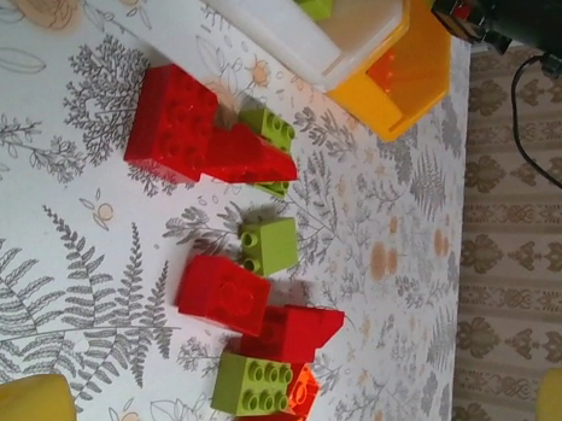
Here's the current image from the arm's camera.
Question: Going by the image alone, is the orange bin located at (397, 86) on the right or the left of the red lego located at (173, 128)?
Answer: Right

Question: where is the orange bin located at (397, 86) relative to the green brick located at (250, 389) in camera left/right, up/down, forward/back terms? In cm, please.
Answer: 11.5 cm right, 21.3 cm up, 14.5 cm forward

Question: Is the width of the green brick located at (250, 389) greater than 4.2 cm?
Answer: No

